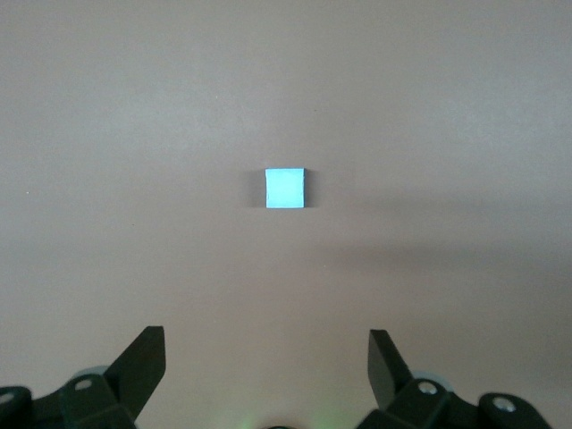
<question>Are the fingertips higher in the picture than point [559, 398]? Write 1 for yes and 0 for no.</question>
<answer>1</answer>
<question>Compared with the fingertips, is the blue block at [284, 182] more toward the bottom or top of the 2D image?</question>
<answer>top</answer>
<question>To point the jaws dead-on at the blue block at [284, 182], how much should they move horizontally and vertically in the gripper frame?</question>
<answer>0.003 m right and 0.084 m up</answer>
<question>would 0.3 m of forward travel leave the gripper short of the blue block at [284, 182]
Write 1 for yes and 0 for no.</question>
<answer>1</answer>
